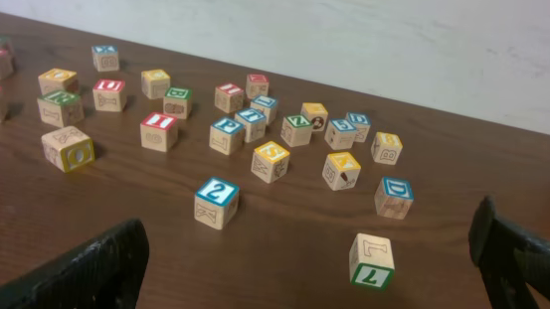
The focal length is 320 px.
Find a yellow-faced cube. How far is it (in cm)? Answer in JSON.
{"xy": [272, 156], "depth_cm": 34.9}
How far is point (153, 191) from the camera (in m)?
0.315
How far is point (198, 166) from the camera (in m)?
0.358
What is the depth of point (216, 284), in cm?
25.1
